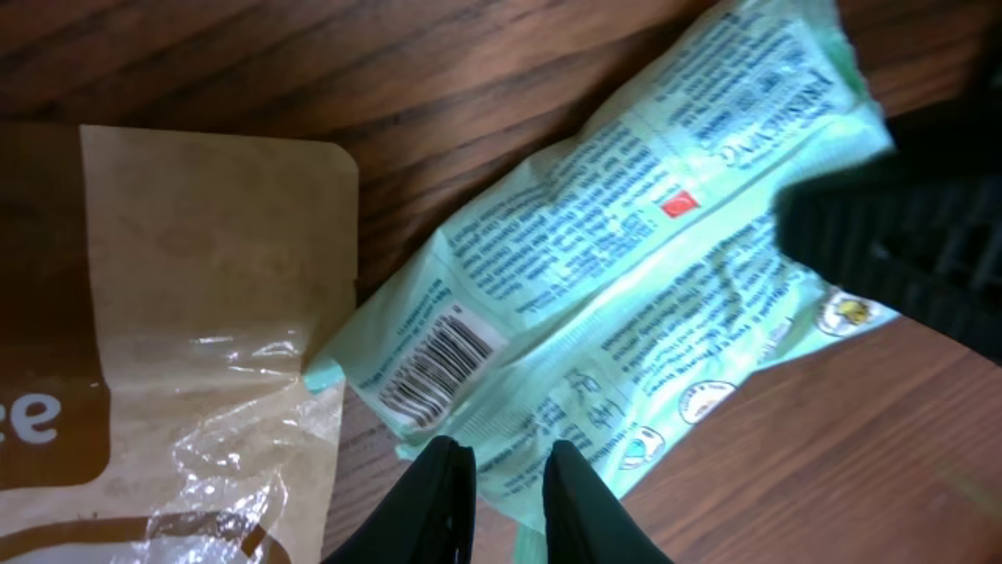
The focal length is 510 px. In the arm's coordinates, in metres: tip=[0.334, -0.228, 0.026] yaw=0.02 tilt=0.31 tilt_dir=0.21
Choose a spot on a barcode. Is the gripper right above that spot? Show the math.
Barcode: at (454, 351)
Going straight down, the gripper lands at: (479, 420)
Error right in the image ≈ -0.004 m
Error up in the image ≈ 0.014 m
Image right, in the arm's axes = (cos(yaw), sin(yaw)) = (cos(0.02), sin(0.02)) = (1.000, 0.020)
Image up, in the arm's axes = (-sin(yaw), cos(yaw)) = (-0.020, 1.000)
Move = error right × image right + error up × image up = -0.004 × (1.000, 0.020) + 0.014 × (-0.020, 1.000) = (-0.004, 0.014) m
Target = tip + move = (0.334, -0.228) + (-0.004, 0.014) = (0.330, -0.214) m
Distance to move = √((-0.004)² + 0.014²) = 0.015 m
Lined up (within 0.02 m)? 0.015 < 0.02, so yes
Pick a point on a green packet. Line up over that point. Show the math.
Green packet: at (600, 296)
Going straight down, the gripper lands at: (479, 420)
Error right in the image ≈ 0.025 m
Error up in the image ≈ 0.027 m
Image right, in the arm's axes = (cos(yaw), sin(yaw)) = (cos(0.02), sin(0.02)) = (1.000, 0.020)
Image up, in the arm's axes = (-sin(yaw), cos(yaw)) = (-0.020, 1.000)
Move = error right × image right + error up × image up = 0.025 × (1.000, 0.020) + 0.027 × (-0.020, 1.000) = (0.024, 0.028) m
Target = tip + move = (0.334, -0.228) + (0.024, 0.028) = (0.358, -0.200) m
Distance to move = √(0.024² + 0.028²) = 0.037 m
Already lined up (within 0.02 m)? 0.037 ≥ 0.02, so no
